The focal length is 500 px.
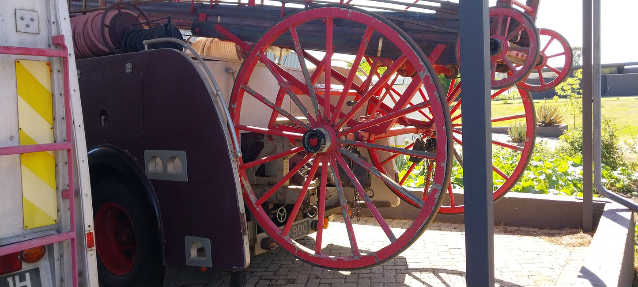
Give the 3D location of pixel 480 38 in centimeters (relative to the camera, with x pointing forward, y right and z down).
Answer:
(244, 78, -51)

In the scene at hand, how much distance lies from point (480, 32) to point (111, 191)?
3.28m

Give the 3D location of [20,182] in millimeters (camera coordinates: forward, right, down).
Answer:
(2607, -1549, 200)

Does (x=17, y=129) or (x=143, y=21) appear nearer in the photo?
(x=17, y=129)

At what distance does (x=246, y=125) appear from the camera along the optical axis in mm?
4828

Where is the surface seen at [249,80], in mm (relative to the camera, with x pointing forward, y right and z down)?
(4797, -661, -600)

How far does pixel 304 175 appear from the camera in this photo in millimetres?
4605

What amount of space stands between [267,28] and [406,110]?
1.43 meters

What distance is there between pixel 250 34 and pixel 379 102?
4.39 feet

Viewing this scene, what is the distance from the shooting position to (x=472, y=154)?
8.24 ft

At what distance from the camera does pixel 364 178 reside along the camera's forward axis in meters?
4.94

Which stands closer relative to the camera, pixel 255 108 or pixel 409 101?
pixel 409 101

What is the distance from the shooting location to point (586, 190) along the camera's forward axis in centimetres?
555

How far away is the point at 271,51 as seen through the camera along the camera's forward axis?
16.6 feet

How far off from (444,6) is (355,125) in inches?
45.9

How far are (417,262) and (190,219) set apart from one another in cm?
241

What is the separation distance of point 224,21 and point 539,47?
2582 mm

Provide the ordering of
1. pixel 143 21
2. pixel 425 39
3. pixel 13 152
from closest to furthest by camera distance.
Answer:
pixel 13 152 → pixel 425 39 → pixel 143 21

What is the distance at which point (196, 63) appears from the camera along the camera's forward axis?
3807 millimetres

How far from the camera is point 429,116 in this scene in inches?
244

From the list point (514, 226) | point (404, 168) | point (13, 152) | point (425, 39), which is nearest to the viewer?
point (13, 152)

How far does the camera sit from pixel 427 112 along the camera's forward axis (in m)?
13.6
